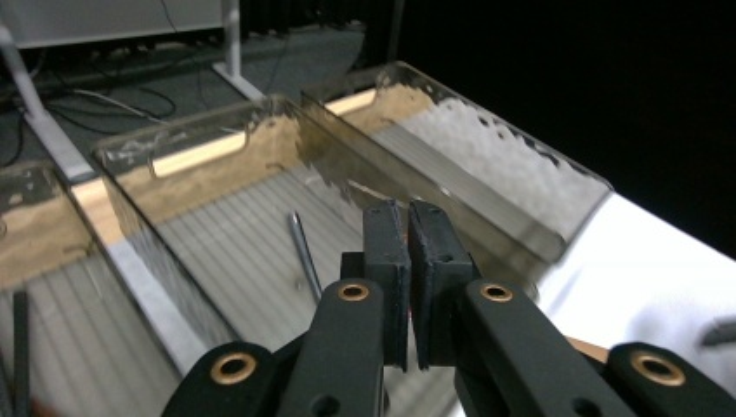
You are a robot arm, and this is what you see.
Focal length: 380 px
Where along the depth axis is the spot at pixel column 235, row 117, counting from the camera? 31.2 centimeters.
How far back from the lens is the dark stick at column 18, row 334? 21.6 centimeters.
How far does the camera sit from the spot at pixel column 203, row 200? 32.3 centimeters.
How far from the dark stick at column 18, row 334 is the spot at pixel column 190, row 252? 10.4 centimeters.
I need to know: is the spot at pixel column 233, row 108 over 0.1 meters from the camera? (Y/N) Y.
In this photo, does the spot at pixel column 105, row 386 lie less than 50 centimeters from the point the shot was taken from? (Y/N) Y.
